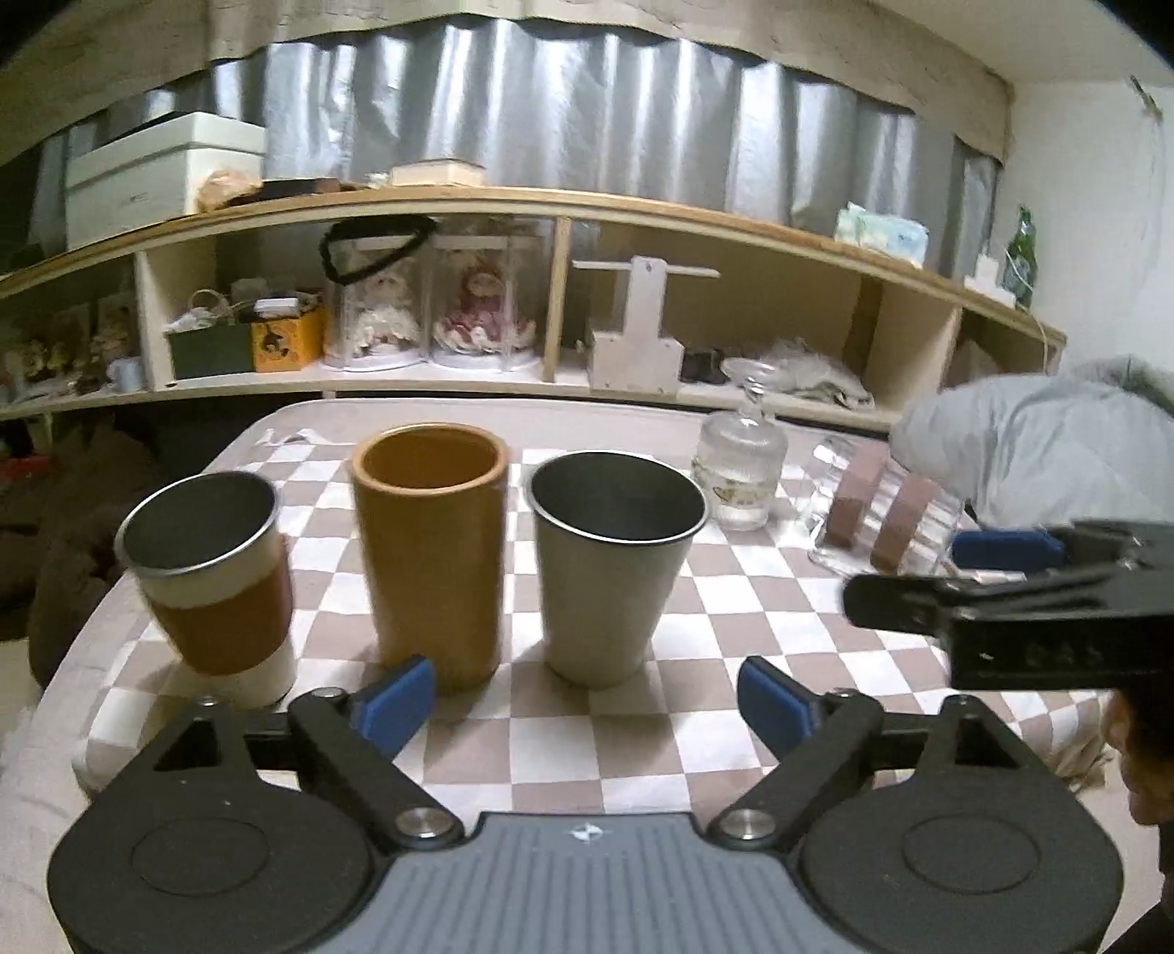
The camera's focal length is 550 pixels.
Judging by the image, how wide do you think the grey metal cup at pixel column 617, row 521 is? (in inches)

2.5 in

wondering how long the grey metal cup at pixel column 617, row 521 is
(in inches)

4.5 in

Which object lies further away from the lens, the grey metal cup at pixel column 617, row 521 or the tall tan cup at pixel column 434, row 614?

the grey metal cup

How much distance lies between the grey metal cup at pixel column 617, row 521 and the tall tan cup at pixel column 434, row 614, point to point? (in inches)

4.2 in

